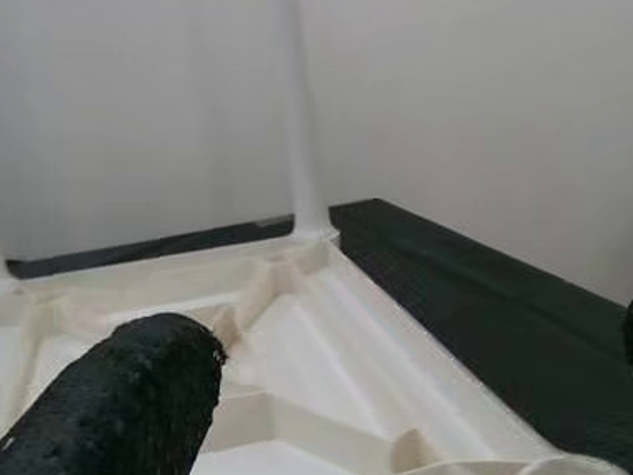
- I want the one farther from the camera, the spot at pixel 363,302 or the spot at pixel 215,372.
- the spot at pixel 363,302
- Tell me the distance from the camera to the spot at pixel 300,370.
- 46.6 centimeters
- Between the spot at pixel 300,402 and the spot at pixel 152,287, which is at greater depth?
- the spot at pixel 152,287
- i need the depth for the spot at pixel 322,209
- 72.0 centimeters
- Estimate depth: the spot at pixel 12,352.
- 54.5 centimeters
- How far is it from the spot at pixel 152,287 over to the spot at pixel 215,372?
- 57.5 centimeters
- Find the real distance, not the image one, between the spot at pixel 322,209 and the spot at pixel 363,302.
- 18.7 centimeters
